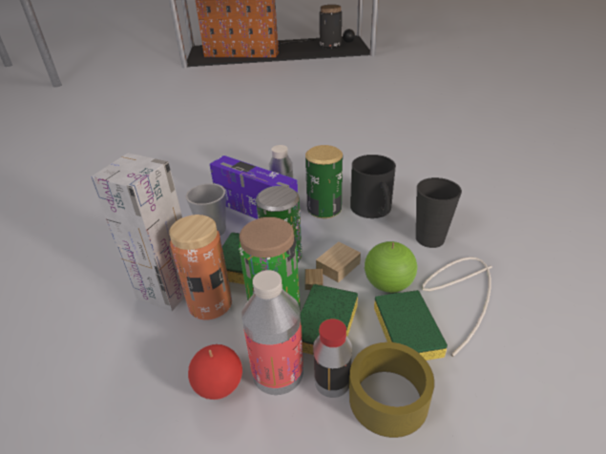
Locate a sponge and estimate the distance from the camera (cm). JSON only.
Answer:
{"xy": [410, 323], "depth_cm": 58.7}

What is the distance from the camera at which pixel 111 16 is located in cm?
230.5

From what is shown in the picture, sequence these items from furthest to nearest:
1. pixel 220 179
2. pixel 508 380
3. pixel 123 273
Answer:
pixel 220 179 > pixel 123 273 > pixel 508 380

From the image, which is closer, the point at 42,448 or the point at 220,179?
the point at 42,448

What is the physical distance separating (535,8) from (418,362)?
2.238 m

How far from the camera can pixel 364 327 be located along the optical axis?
24.28 inches

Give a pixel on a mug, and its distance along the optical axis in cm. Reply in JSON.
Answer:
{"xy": [372, 186], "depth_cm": 77.9}

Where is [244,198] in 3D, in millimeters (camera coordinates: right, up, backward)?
(-108, 52, -819)

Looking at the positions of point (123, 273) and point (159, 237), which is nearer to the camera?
point (159, 237)

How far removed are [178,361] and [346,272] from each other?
28.0 centimetres

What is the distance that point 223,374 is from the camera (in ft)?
1.662

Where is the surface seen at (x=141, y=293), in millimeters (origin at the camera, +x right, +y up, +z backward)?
(-240, -99, -659)

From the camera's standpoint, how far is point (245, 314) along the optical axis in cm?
48.5

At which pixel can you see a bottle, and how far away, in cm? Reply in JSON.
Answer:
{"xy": [273, 336], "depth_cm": 47.2}

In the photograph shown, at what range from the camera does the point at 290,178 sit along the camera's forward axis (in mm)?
773

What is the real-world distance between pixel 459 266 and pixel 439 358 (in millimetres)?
190

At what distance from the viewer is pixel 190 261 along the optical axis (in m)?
0.564

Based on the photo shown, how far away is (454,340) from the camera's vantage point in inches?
23.35

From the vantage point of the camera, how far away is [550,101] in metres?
1.225

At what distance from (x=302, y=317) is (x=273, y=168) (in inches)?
13.17
